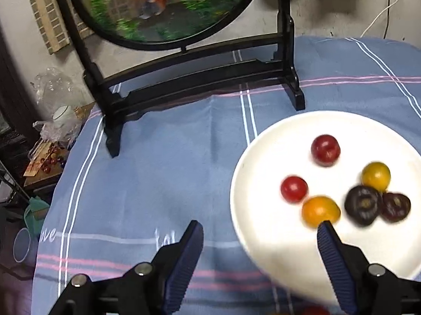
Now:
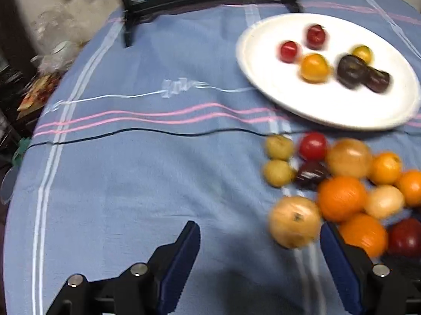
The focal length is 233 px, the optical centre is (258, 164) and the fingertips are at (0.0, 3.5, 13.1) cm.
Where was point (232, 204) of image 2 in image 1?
out of view
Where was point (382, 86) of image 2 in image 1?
[400, 218]
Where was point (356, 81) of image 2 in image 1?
[368, 220]
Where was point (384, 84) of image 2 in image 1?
[401, 216]
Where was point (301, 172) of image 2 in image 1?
out of view
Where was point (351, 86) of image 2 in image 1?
[363, 225]
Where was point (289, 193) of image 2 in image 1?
out of view
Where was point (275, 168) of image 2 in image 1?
out of view
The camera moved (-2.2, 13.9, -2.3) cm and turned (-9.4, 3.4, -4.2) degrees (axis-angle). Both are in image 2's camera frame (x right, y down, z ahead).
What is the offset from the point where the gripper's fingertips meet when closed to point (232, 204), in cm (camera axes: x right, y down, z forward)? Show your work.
Match in image 1: out of view, so can't triangulate
Depth ≈ 20.9 cm
Right of the camera = (x - centre x) × depth / focal length = (232 - 258) × 20.9 / 233 = -2.3 cm
Down from the camera = (y - centre y) × depth / focal length = (204 - 164) × 20.9 / 233 = 3.6 cm
From the fingertips = (right, down, depth) - fingertips = (-2.3, 3.6, 20.9) - (0.0, 3.5, 13.1) = (-2.3, 0.1, 7.8) cm
Between the fingers? no
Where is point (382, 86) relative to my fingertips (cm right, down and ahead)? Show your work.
Match in image 1: (400, 218)
Lens distortion: too large to triangulate
Depth ≈ 26.9 cm
Right of the camera ≈ 16.7 cm
Down from the camera ≈ -10.5 cm
From the fingertips = (right, down, depth) - fingertips = (16.7, -10.5, 26.9) - (0.0, 3.5, 13.1) = (16.7, -14.0, 13.8) cm
Between the fingers? no
